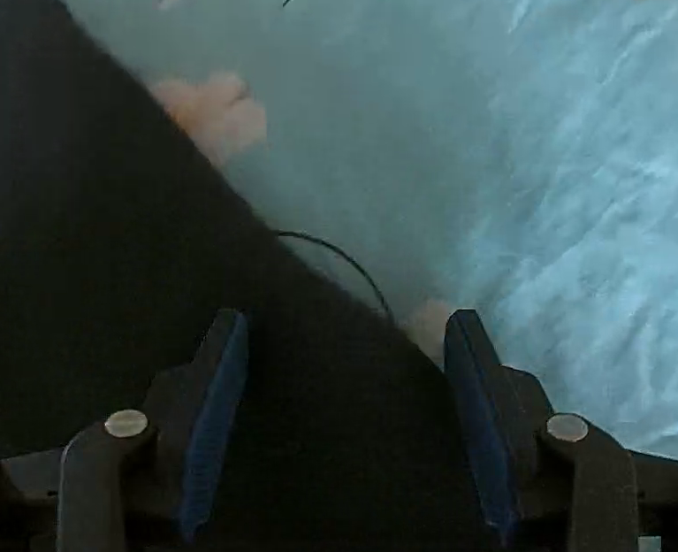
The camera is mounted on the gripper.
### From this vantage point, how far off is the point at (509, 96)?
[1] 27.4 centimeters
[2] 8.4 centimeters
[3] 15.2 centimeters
[3] 15.2 centimeters

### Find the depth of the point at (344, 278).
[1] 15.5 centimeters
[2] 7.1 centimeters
[1] 15.5 centimeters

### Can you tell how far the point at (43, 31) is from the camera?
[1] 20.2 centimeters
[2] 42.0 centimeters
[1] 20.2 centimeters

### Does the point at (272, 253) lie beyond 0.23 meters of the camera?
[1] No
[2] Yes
[1] No

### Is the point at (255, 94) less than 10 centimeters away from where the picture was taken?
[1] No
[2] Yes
[1] No

